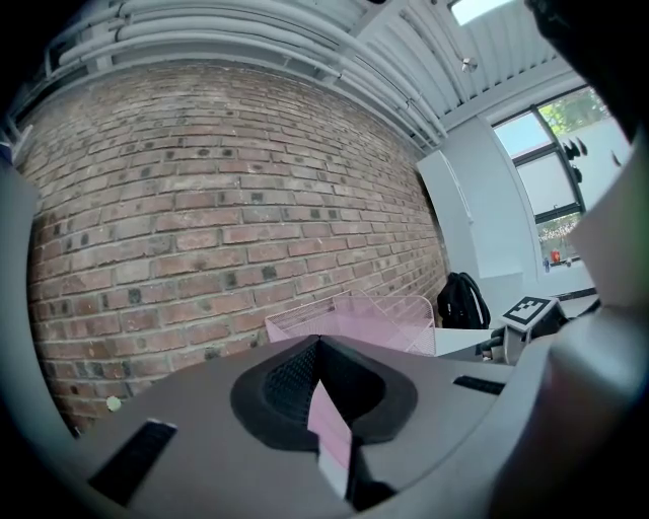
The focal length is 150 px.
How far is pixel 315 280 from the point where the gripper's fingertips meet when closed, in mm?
381

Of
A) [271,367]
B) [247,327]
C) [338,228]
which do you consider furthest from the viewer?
[338,228]

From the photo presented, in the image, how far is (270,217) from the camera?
17.55 inches

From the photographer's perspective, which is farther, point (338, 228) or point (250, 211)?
point (338, 228)

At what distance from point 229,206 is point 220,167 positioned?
14.3 centimetres

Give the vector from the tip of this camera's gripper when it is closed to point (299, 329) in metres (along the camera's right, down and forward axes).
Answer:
(-0.075, 0.156, 0.318)

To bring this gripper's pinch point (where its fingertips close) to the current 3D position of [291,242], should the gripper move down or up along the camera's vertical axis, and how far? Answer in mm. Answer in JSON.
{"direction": "up", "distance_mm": 106}

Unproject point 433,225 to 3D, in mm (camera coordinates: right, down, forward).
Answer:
(1029, -316, 1219)

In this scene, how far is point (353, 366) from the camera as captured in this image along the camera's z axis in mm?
72

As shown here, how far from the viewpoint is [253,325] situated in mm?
367

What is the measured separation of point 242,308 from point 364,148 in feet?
3.519

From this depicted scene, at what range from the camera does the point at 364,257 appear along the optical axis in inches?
24.78

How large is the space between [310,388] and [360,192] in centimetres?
77.1

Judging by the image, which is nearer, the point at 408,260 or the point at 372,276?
the point at 372,276

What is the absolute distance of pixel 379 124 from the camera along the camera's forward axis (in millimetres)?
1139

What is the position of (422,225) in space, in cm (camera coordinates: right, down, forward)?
(77.9, -26.6, 105.5)

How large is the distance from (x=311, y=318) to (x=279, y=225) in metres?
0.306

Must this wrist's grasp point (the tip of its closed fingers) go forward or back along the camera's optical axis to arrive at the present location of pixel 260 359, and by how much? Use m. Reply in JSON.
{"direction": "back", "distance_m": 0.038}

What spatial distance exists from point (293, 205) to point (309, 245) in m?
0.150

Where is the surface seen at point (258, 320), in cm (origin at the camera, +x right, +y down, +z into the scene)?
(-17.2, 16.4, 37.6)

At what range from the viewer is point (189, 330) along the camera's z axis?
28.1cm

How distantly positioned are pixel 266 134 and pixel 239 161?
19.2cm

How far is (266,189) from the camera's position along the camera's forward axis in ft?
1.486

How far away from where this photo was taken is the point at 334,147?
2.209 ft

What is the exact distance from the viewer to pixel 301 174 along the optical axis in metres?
0.537

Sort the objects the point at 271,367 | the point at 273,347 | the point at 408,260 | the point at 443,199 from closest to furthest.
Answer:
the point at 271,367 → the point at 273,347 → the point at 408,260 → the point at 443,199

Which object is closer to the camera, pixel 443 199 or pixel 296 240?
pixel 296 240
